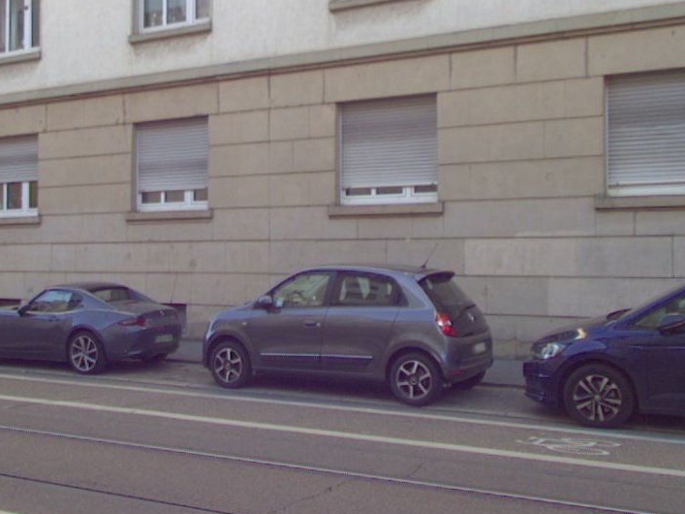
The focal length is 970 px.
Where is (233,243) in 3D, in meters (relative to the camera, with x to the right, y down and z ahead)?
(-1.88, -0.22, 16.46)

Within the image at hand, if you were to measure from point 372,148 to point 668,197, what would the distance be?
14.6 feet

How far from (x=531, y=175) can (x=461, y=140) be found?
1.16m

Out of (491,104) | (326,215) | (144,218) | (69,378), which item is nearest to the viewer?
(69,378)

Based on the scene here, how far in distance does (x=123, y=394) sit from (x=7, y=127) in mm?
9440

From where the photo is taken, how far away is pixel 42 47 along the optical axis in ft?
60.5

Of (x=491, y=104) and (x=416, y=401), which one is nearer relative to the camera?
(x=416, y=401)

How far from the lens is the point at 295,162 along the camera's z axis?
15.9m

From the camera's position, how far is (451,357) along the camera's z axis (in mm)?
10970

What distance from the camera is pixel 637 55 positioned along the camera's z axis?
1365 centimetres

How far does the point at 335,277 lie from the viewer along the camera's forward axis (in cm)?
1274

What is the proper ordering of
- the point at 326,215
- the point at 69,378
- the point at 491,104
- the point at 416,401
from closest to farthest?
the point at 416,401, the point at 69,378, the point at 491,104, the point at 326,215

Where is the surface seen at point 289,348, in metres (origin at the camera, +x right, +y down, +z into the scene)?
(-0.66, 1.07, 11.68)

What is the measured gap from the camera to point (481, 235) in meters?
14.6

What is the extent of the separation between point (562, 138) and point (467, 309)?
12.9 feet

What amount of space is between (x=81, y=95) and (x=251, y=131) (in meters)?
3.87

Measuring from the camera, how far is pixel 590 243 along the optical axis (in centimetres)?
1391

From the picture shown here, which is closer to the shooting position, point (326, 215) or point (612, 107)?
point (612, 107)

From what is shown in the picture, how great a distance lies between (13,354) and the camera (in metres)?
13.8

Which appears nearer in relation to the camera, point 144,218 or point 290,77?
point 290,77

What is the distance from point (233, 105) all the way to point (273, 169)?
140 cm

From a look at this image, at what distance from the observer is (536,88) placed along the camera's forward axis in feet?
46.7

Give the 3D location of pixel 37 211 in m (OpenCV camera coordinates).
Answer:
(-6.14, -0.88, 18.79)
